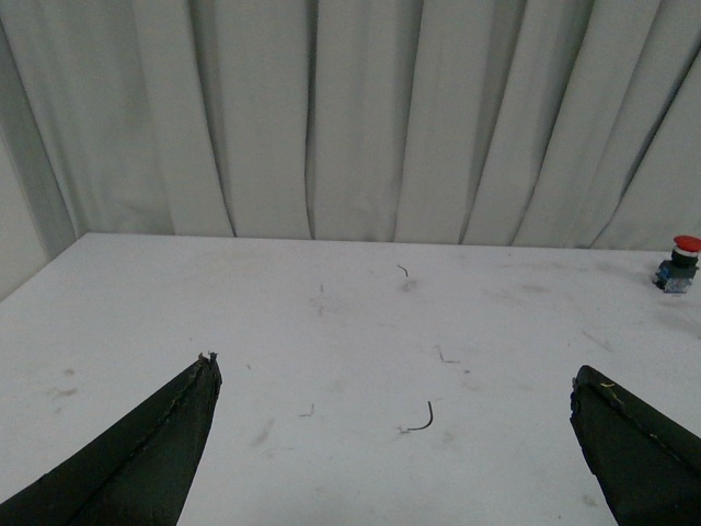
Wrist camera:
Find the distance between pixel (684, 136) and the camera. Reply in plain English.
Roughly 586mm.
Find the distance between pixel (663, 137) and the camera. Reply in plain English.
Roughly 587mm.
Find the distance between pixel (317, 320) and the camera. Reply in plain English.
Roughly 532mm.
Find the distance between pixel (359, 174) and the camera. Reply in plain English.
Roughly 630mm.
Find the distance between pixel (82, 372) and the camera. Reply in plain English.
Roughly 445mm.
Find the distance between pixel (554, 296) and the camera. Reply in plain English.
Roughly 594mm.
